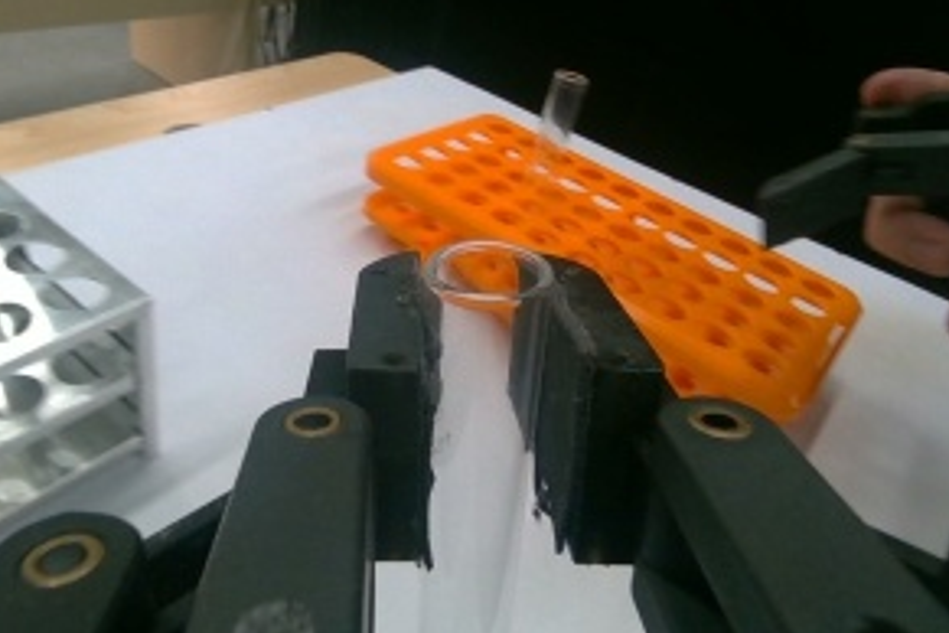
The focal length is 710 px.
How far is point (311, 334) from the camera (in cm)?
33.6
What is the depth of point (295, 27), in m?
1.505
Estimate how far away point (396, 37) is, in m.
1.458
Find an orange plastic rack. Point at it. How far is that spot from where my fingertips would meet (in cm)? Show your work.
Where the fingertips would meet: pixel (463, 315), depth ≈ 11.2 cm
Orange plastic rack: pixel (745, 318), depth ≈ 32.2 cm
Forward = object depth - fingertip depth = 32.2 - 11.2 = 21.0 cm
Right of the fingertips ≈ 14.7 cm
Down from the fingertips ≈ 0.5 cm
Total distance = √(forward² + right² + down²) = √(21.0² + 14.7² + 0.5²) = 25.6 cm
